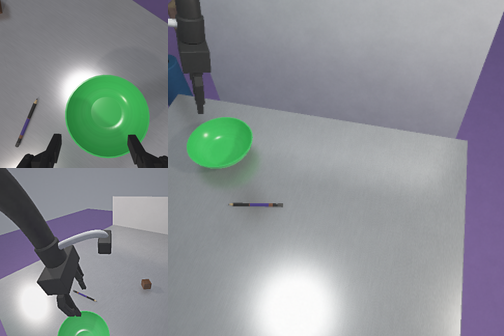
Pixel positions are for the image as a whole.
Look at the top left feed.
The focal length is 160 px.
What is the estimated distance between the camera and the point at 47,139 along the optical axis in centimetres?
38.1

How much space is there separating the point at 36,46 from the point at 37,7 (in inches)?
3.70

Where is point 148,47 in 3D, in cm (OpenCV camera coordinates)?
(14.0, -7.9, 33.7)

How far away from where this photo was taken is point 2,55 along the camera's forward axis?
0.392 meters

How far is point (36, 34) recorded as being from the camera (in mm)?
376

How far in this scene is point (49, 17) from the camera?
1.213ft

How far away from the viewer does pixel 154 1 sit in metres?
1.109

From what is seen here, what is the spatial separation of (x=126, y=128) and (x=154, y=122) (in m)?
0.065

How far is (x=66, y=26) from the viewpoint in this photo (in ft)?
1.194

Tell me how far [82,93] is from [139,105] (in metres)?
0.121

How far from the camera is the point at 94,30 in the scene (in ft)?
1.161

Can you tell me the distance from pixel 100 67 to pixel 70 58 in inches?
2.86

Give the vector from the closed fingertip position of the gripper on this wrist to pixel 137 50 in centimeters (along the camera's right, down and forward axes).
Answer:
(10.5, -13.3, 17.2)

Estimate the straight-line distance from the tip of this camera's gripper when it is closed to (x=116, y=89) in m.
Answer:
0.185

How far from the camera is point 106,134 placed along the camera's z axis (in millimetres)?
349

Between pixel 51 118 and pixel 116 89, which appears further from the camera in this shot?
pixel 51 118

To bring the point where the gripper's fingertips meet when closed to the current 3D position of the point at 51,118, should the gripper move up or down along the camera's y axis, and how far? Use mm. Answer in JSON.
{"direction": "down", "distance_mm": 24}

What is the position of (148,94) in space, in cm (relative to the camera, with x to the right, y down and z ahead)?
(14.1, 2.2, 34.0)

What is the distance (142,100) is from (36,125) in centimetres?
25.3

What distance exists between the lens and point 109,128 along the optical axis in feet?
1.153

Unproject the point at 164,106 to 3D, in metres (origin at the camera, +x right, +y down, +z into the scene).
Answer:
(0.174, 0.049, 0.336)

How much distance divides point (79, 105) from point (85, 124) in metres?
0.045
